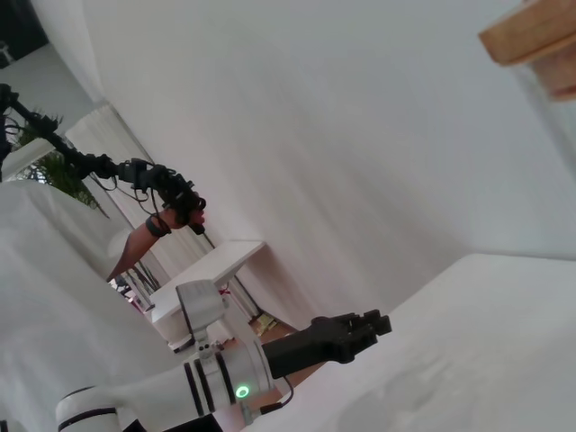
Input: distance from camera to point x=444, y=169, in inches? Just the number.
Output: 32.2
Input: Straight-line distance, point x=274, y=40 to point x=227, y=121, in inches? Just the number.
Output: 21.3
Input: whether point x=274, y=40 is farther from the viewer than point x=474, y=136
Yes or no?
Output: Yes
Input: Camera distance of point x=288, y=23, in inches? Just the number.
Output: 37.0
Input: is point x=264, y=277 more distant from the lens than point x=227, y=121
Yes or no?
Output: Yes
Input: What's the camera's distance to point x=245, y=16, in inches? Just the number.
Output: 41.7
